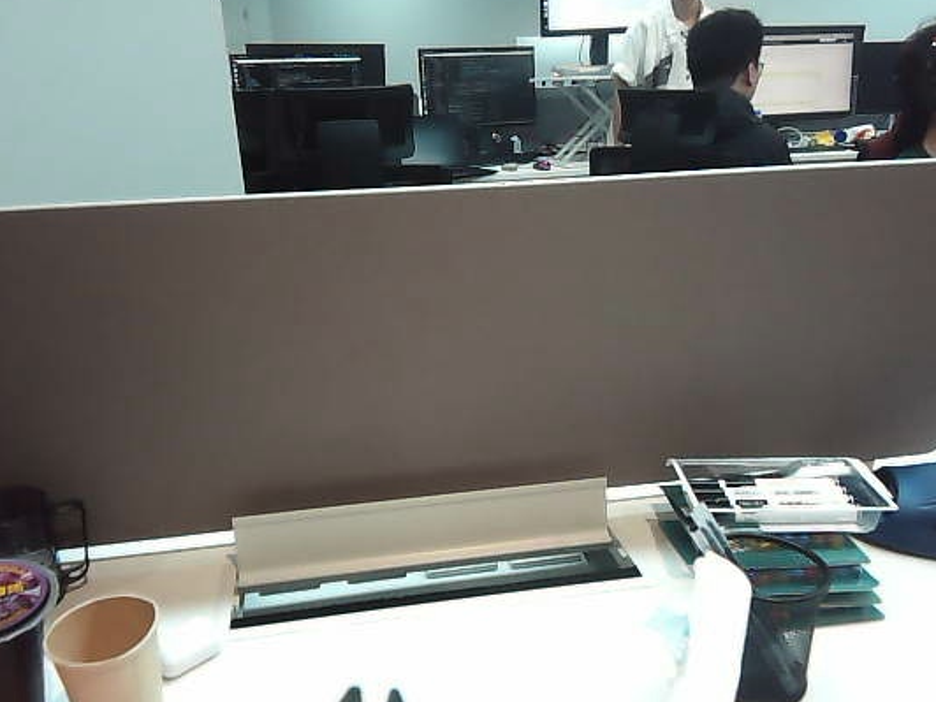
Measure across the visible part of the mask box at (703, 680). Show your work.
True size: about 2.0 cm
Opposite edges: (680, 675), (738, 689)
Size in pixels = sqrt((738 - 680)^2 + (689 - 675)^2) = 60 px
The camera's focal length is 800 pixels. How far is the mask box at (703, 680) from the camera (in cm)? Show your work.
Distance = focal length * true size / size in pixels = 800 * 2.0 / 60 = 26.7 cm
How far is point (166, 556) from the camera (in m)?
0.79
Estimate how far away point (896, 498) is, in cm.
77.0
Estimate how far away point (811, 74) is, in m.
3.86
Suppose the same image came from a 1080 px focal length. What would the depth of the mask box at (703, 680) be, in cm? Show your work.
Distance = focal length * true size / size in pixels = 1080 * 2.0 / 60 = 36.0 cm
